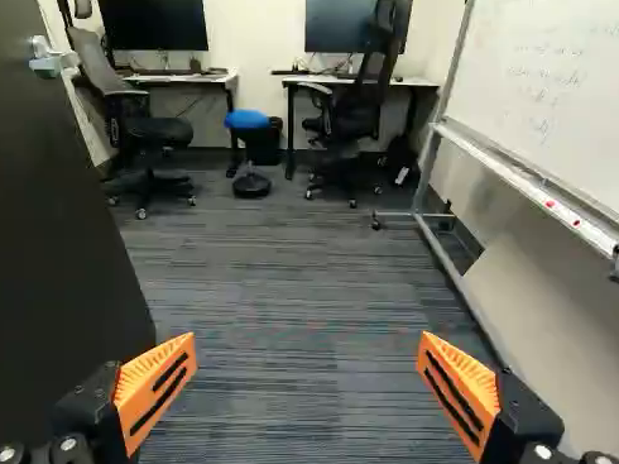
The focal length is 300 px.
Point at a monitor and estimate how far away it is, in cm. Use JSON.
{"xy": [139, 22], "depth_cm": 236.7}
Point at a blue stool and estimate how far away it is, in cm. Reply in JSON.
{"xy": [252, 125], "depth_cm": 209.4}
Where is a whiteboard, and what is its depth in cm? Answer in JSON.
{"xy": [574, 75], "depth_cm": 84.5}
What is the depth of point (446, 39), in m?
2.29
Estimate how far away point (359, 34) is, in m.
2.41
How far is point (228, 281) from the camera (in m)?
1.62
